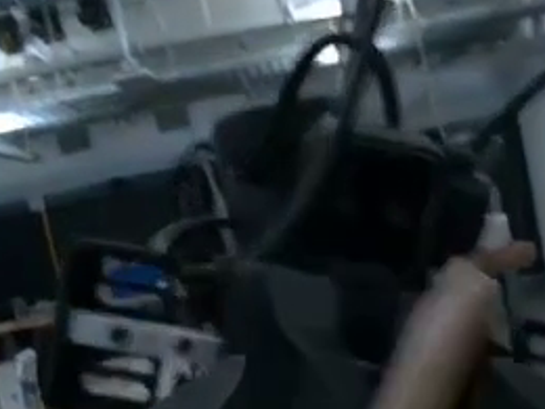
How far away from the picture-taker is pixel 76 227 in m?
5.011

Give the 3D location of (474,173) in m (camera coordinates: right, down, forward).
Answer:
(0.072, -0.011, 0.238)

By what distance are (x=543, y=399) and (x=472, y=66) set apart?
533.9 centimetres

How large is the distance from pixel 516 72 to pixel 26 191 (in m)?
3.720

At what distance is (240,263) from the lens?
7.77 inches

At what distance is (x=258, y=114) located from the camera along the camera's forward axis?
0.301 metres

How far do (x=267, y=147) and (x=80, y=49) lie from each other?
4.728 m

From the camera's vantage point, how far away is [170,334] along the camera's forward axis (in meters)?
0.211

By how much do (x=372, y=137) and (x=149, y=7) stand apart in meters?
4.805

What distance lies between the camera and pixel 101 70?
5053 millimetres

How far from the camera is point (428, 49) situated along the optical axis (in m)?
5.123

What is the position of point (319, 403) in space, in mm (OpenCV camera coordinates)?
(10, 44, 145)

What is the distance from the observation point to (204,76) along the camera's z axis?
5128 millimetres

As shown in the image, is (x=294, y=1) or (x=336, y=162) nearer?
(x=336, y=162)

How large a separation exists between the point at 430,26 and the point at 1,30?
2924 millimetres

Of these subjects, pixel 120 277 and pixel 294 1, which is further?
pixel 294 1

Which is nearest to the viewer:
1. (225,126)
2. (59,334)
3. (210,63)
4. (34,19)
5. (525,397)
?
(525,397)

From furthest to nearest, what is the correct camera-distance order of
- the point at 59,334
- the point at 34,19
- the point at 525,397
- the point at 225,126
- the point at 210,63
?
1. the point at 210,63
2. the point at 34,19
3. the point at 225,126
4. the point at 59,334
5. the point at 525,397

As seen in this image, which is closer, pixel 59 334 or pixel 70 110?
pixel 59 334

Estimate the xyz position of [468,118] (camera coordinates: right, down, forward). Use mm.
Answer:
(1469, -635, 5070)

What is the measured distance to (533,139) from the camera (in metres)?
5.006

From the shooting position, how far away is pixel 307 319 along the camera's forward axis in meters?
0.180
